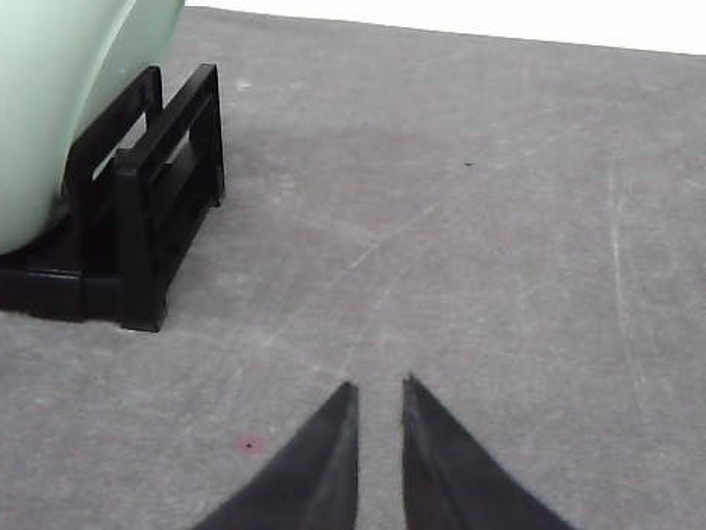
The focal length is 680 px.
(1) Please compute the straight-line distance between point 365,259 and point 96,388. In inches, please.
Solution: 5.6in
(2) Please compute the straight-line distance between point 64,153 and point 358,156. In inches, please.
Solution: 8.8in
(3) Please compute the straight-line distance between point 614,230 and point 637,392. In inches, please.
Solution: 5.1in
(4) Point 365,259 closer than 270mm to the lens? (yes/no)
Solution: no
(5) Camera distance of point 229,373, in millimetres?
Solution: 283mm
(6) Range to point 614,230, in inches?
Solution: 15.4in
